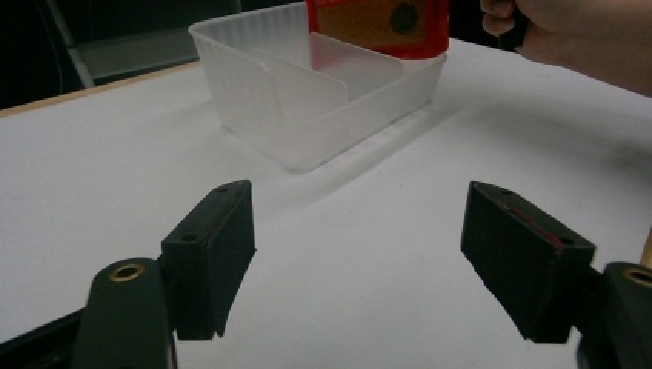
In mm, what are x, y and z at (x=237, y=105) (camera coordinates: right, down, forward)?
(-74, -66, 278)

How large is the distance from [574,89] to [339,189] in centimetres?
36.6

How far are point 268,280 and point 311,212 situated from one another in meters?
0.062

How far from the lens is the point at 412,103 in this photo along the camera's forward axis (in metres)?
0.349

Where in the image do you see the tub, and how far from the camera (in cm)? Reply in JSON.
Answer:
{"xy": [308, 100], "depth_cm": 30.3}

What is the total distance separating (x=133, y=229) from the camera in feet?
0.751

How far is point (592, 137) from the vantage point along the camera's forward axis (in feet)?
1.097

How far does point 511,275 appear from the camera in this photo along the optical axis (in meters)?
0.081

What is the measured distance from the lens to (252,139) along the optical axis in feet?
0.963

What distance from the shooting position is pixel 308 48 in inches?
14.95

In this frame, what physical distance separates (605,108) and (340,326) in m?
0.411

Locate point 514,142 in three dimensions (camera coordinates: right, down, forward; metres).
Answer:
(0.183, -0.042, 0.324)

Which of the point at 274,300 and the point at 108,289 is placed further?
the point at 274,300

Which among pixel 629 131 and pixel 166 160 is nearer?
pixel 166 160

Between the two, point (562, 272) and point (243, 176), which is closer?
point (562, 272)

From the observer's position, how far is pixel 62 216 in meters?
0.238

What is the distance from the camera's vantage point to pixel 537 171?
28.9cm

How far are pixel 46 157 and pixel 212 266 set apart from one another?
314 mm
